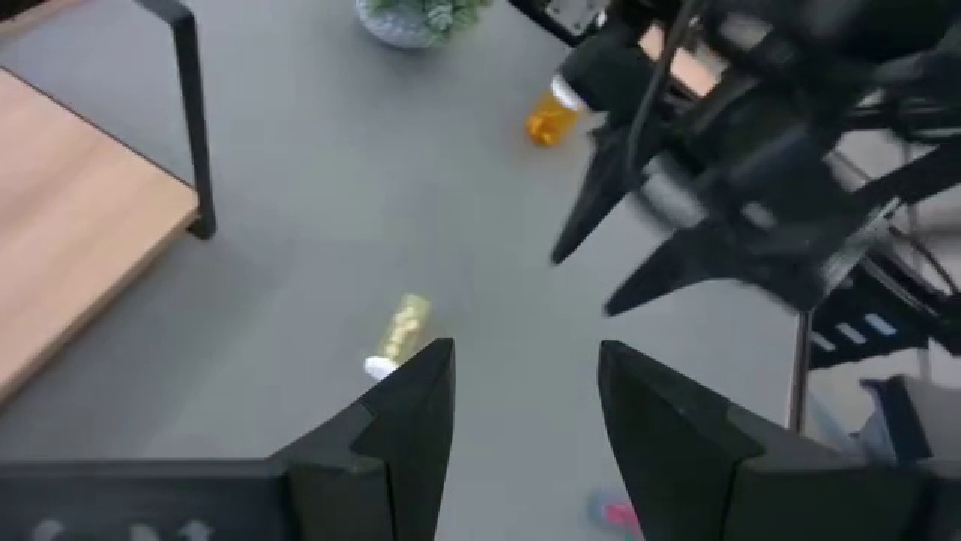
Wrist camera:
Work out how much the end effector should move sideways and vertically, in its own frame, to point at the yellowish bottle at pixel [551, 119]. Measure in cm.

right: 5.4 centimeters, up: 3.6 centimeters

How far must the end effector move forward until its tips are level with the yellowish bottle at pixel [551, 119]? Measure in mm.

approx. 400 millimeters

